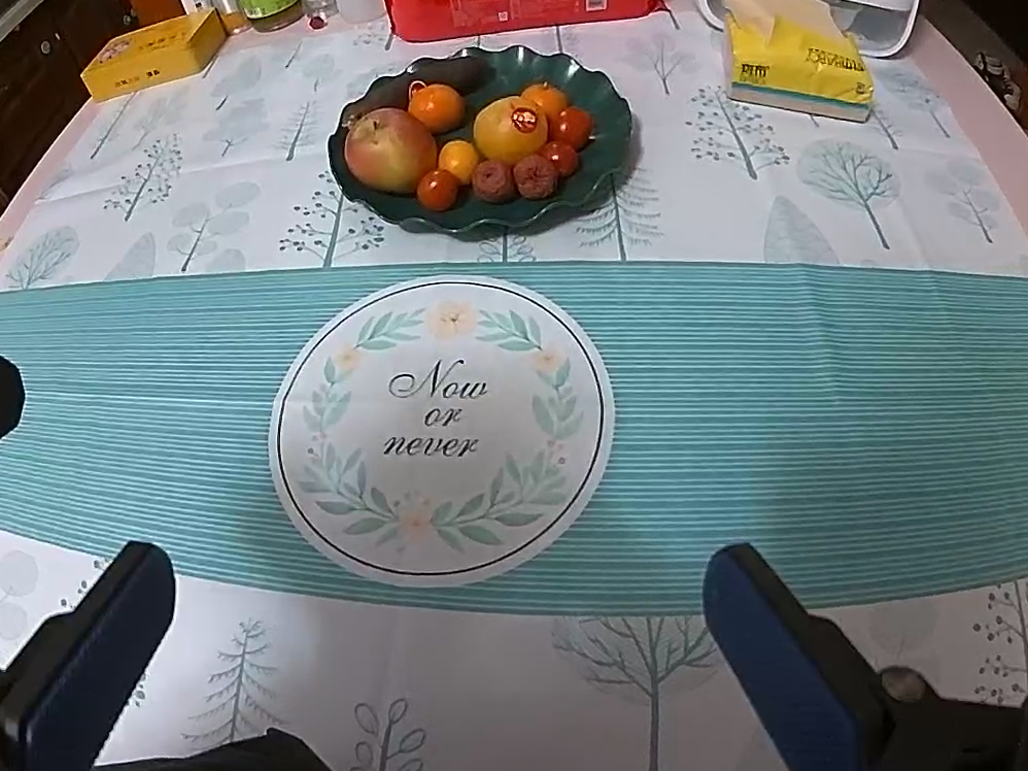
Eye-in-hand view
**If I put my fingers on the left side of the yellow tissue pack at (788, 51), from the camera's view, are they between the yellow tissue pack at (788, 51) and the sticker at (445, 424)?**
yes

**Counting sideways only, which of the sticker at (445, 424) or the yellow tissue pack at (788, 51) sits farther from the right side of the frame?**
the sticker

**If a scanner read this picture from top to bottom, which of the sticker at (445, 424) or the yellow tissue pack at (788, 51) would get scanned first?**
the yellow tissue pack

